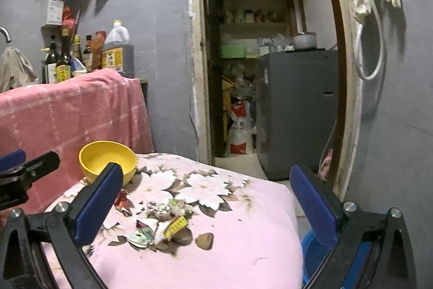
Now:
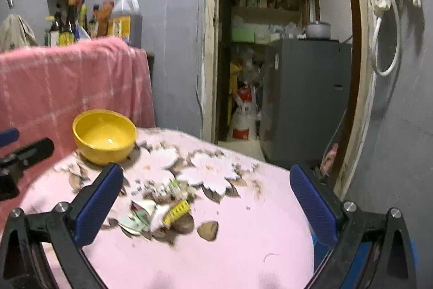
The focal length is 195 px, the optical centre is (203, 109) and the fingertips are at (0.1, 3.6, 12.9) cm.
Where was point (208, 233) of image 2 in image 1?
[205, 243]
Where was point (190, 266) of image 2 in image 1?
[190, 272]
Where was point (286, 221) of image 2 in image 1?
[275, 229]
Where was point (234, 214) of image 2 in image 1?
[228, 226]
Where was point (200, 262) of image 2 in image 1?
[199, 268]
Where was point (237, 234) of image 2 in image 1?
[230, 243]
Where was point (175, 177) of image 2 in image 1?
[173, 196]
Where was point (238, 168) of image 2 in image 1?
[229, 185]
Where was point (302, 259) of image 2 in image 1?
[292, 261]
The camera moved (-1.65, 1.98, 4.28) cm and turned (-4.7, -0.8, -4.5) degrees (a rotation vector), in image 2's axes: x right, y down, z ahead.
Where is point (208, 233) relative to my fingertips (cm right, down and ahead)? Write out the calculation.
In image 1: (205, 243)
Lens distortion: too large to triangulate
Depth by eye ≈ 23.0 cm
Right of the camera ≈ 0.7 cm
Down from the camera ≈ 17.1 cm
Offset = (right, down, depth) - fingertips = (0.7, 17.1, 23.0) - (0.1, 3.6, 12.9) = (0.6, 13.5, 10.1) cm
If I closed now, would that point be between the fingertips? no
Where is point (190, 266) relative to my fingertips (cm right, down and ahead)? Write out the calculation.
In image 1: (190, 272)
Lens distortion: too large to triangulate
Depth by eye ≈ 17.5 cm
Right of the camera ≈ -1.6 cm
Down from the camera ≈ 18.6 cm
Offset = (right, down, depth) - fingertips = (-1.6, 18.6, 17.5) - (0.1, 3.6, 12.9) = (-1.7, 15.0, 4.6) cm
If I closed now, would that point be between the fingertips? no
